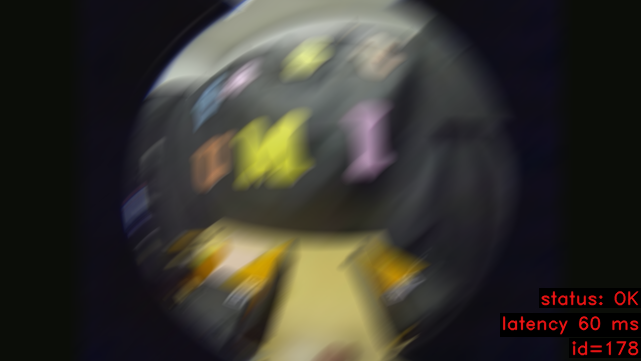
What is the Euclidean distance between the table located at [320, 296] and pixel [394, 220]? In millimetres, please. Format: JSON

{"result_mm": 506}

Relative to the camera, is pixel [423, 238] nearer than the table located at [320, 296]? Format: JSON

{"result": false}

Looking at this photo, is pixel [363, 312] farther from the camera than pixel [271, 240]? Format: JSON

{"result": false}

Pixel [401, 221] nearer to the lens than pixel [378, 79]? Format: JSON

{"result": false}

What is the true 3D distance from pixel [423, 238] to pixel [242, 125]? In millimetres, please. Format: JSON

{"result_mm": 1149}

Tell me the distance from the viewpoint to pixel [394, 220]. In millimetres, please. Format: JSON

{"result_mm": 721}

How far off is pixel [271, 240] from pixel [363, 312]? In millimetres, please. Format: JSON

{"result_mm": 610}

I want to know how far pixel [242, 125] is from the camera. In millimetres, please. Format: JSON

{"result_mm": 673}

